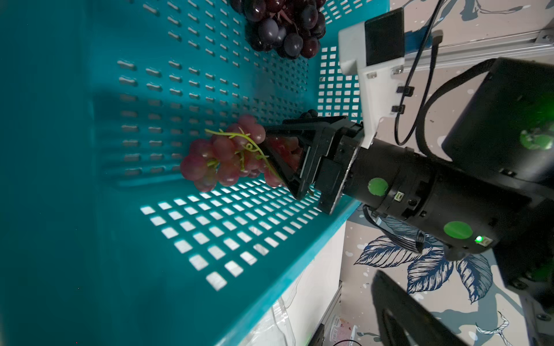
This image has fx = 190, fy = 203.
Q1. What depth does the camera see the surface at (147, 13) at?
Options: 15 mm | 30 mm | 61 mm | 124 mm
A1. 124 mm

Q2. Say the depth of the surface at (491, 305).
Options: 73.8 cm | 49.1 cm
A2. 49.1 cm

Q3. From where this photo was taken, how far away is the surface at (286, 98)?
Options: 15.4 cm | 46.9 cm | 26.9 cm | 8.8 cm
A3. 26.9 cm

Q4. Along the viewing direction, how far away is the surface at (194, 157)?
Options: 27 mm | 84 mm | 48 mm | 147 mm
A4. 147 mm

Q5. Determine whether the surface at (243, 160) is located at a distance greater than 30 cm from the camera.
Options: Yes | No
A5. No

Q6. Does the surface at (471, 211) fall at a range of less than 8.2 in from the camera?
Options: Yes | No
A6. Yes

